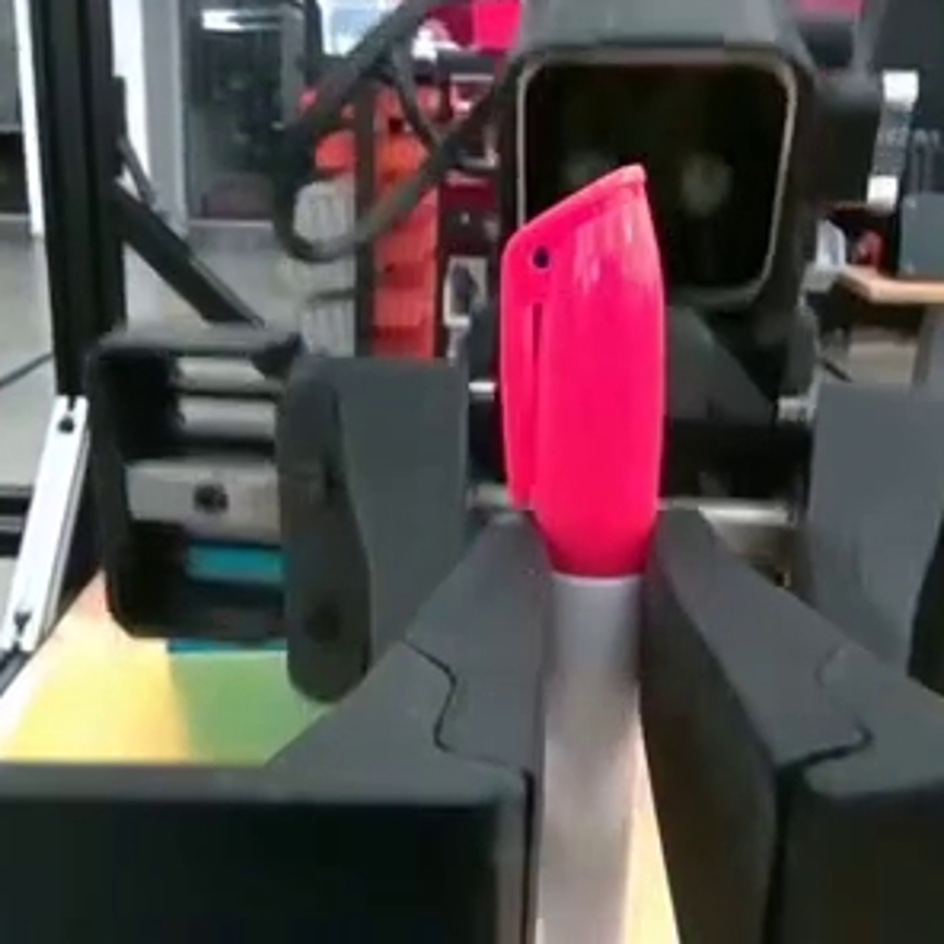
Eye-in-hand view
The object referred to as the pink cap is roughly 37 millimeters long.
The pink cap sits 98 millimeters from the camera.
